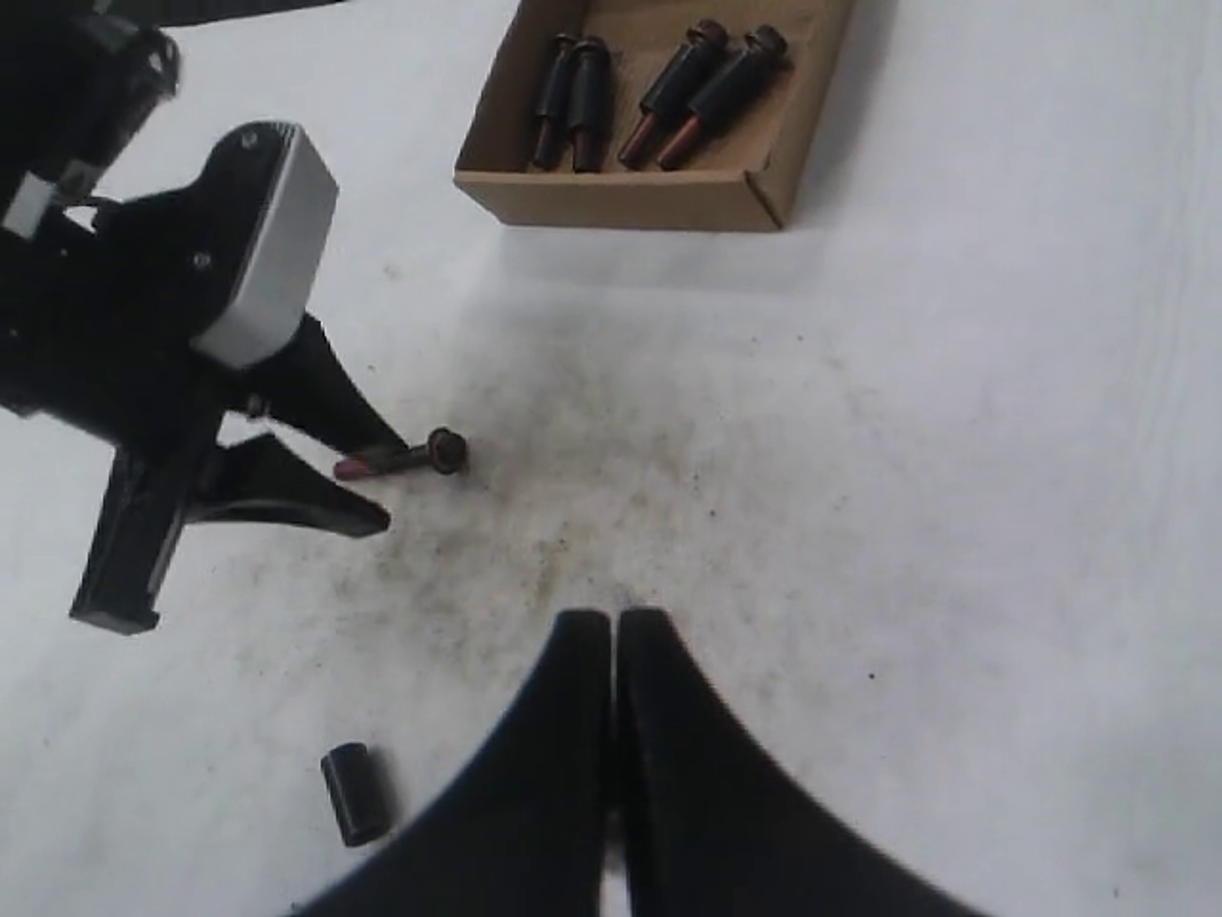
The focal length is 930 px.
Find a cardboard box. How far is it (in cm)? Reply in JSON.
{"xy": [631, 197], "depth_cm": 38.9}
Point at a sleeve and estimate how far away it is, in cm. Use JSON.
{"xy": [354, 791], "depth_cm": 35.7}
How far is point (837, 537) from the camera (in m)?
0.32
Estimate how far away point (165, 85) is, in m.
0.27
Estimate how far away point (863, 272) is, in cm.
35.8
